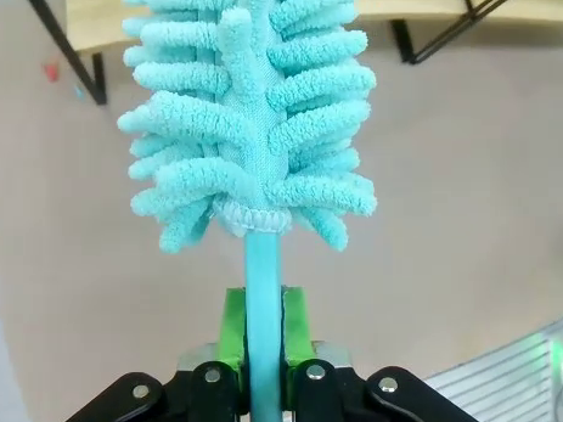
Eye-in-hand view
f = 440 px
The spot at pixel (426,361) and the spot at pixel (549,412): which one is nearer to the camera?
Of the two, the spot at pixel (426,361) and the spot at pixel (549,412), the one nearest the camera is the spot at pixel (426,361).
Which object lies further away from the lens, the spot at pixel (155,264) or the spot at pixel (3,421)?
Of the spot at pixel (155,264) and the spot at pixel (3,421), the one farther from the camera is the spot at pixel (3,421).
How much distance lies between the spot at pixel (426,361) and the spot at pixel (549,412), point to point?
Between the spot at pixel (426,361) and the spot at pixel (549,412), the distance is 0.500 m.
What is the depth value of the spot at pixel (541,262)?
The photo places the spot at pixel (541,262) at a depth of 0.609 m.
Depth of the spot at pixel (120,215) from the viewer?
The camera sees the spot at pixel (120,215) at a depth of 0.492 m.
